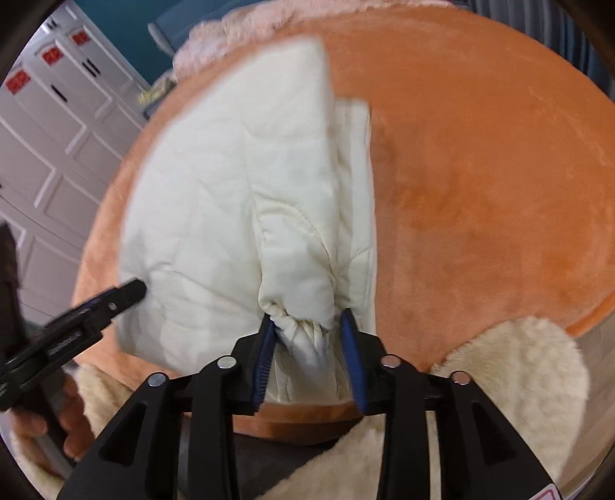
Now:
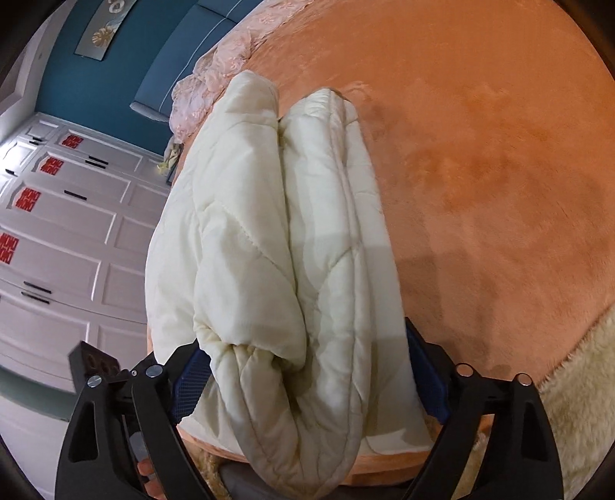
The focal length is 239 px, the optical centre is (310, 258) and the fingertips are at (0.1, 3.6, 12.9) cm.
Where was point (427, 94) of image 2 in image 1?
[426, 148]
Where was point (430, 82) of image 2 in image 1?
[432, 140]
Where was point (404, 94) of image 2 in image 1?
[410, 140]
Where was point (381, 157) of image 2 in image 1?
[378, 176]
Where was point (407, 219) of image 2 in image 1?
[384, 224]
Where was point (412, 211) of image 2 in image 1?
[390, 220]
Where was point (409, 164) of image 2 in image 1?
[396, 189]
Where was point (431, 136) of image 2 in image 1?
[418, 177]
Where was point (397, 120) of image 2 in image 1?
[398, 156]
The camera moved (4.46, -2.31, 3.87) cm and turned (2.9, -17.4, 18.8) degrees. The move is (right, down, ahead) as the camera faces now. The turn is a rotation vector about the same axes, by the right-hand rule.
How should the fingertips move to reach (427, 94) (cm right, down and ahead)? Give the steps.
Same point in image 1: (426, 148)
Lens distortion: too large to triangulate
Depth ≈ 11.5 cm
Right of the camera ≈ 7.7 cm
Down from the camera ≈ -10.7 cm
Offset = (right, down, depth) - fingertips = (7.7, -10.7, 11.5) - (0.1, 3.6, 12.9) = (7.6, -14.3, -1.4) cm
Between the fingers? no
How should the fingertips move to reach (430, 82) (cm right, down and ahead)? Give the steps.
Same point in image 1: (432, 140)
Lens distortion: too large to triangulate
Depth ≈ 11.4 cm
Right of the camera ≈ 8.2 cm
Down from the camera ≈ -12.0 cm
Offset = (right, down, depth) - fingertips = (8.2, -12.0, 11.4) - (0.1, 3.6, 12.9) = (8.1, -15.6, -1.5) cm
Between the fingers? no
